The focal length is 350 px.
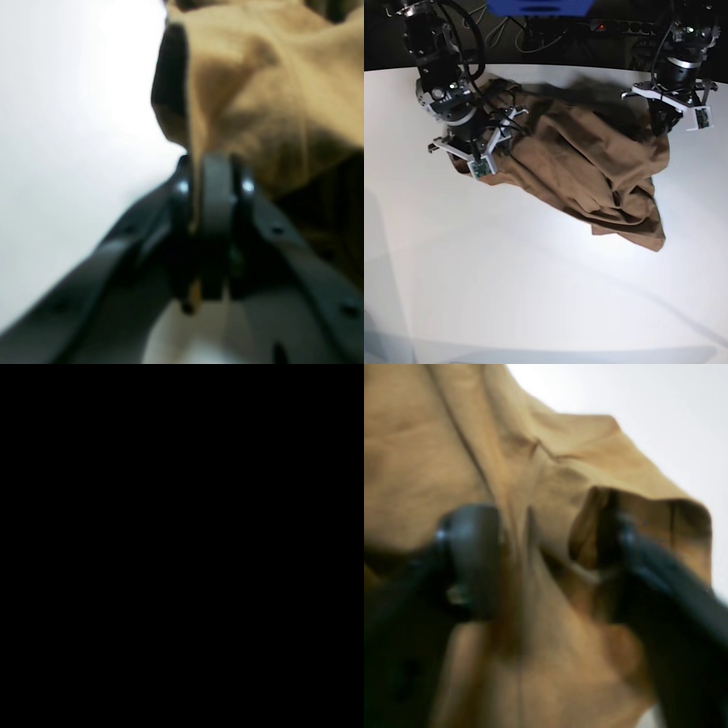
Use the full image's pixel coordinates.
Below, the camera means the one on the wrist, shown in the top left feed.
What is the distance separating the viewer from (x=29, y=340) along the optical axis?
0.181 feet

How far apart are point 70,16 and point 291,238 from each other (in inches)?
7.78

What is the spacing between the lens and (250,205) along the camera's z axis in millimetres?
94

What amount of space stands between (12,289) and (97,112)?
100mm

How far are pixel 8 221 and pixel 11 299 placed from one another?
0.122 ft

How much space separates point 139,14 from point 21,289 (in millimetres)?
171

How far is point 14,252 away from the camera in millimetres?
170

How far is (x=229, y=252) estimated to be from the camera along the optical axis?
0.099 meters

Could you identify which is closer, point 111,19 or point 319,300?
point 319,300

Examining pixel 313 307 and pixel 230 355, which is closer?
pixel 313 307

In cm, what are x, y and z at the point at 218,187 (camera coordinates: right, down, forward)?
(1.1, 0.2, 10.2)

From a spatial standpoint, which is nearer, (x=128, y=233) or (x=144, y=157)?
(x=128, y=233)

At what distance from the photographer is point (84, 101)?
0.200m

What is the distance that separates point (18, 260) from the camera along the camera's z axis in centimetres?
17.0

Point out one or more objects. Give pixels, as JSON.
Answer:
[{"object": "t-shirt", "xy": [363, 112]}]

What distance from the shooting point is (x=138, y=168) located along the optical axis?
0.190 metres

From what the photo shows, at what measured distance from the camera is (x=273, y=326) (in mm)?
79

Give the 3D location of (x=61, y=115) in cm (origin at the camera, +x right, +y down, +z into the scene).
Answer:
(-6.5, -3.6, 19.6)
